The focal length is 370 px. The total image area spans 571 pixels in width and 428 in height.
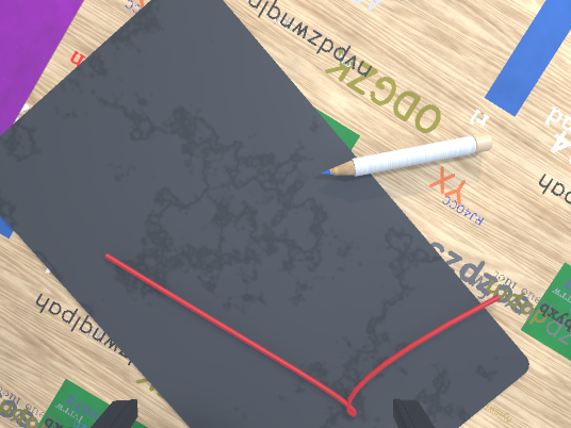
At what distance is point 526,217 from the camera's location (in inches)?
11.58

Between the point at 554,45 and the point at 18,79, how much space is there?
4.373ft

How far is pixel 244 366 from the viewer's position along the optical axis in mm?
301

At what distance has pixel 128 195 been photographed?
29.0 cm

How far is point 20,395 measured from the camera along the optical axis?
0.996 feet

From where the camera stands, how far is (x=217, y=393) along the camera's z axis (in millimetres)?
302

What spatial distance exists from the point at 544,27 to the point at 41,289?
442 millimetres

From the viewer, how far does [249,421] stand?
0.997 feet

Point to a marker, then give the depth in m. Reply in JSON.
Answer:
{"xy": [413, 155], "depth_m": 0.275}

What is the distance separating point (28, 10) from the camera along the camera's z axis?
42.95 inches

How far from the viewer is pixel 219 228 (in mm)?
292

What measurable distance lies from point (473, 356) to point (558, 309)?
0.252 feet

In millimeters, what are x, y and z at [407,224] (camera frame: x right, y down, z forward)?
(95, 8, 292)

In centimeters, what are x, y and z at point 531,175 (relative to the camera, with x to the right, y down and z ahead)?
(19.1, -3.0, 29.2)

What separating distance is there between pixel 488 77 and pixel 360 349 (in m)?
0.234
